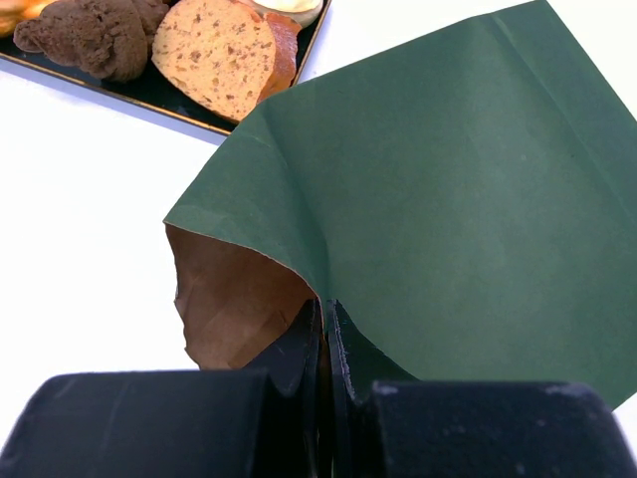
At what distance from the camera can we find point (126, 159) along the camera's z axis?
0.32 m

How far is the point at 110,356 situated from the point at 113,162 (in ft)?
0.50

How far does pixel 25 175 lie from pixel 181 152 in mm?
125

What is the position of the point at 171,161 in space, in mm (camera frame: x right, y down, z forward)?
(-128, -69, 322)

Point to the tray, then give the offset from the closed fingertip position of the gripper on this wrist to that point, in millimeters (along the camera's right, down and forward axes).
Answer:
[149,92], offset (-145, -145, 172)

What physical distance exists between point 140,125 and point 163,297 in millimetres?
147

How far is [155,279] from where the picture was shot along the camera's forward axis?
0.988 ft

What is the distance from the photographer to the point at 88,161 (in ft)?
1.04

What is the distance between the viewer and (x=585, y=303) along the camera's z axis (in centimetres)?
21.5

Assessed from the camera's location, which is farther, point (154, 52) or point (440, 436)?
point (154, 52)

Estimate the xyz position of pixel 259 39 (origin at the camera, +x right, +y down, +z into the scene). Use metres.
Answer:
(-0.050, -0.152, 0.286)

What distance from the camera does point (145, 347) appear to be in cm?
29.0

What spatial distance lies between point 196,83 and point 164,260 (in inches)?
5.51

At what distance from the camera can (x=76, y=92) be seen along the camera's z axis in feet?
1.08

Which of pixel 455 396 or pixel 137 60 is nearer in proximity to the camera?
pixel 455 396

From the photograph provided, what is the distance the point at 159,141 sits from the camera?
0.33 metres

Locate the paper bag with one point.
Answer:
(448, 179)

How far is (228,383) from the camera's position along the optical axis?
35 millimetres

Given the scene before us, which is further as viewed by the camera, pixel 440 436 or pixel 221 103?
pixel 221 103
